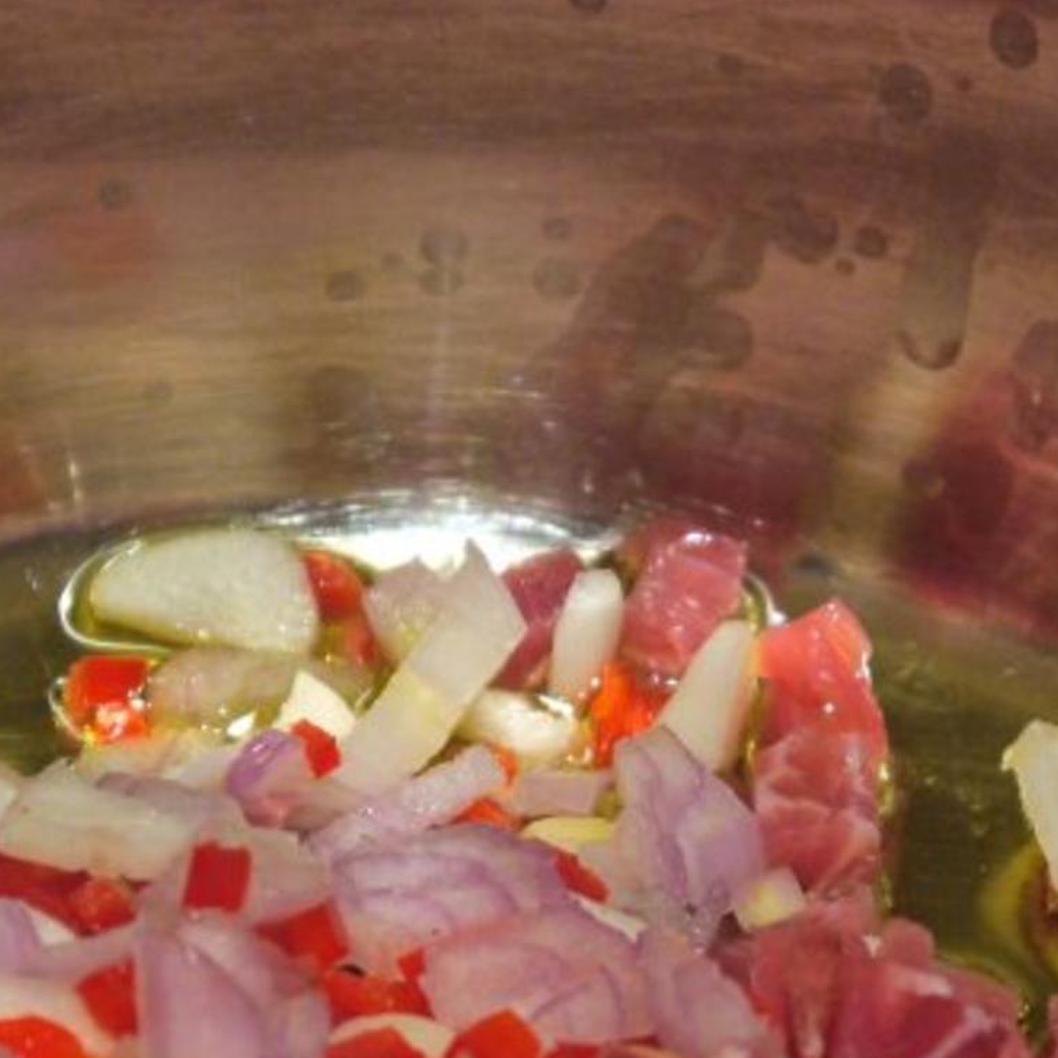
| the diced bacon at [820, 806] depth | 291 mm |
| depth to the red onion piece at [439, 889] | 274 mm |
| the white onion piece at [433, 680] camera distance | 303 mm |
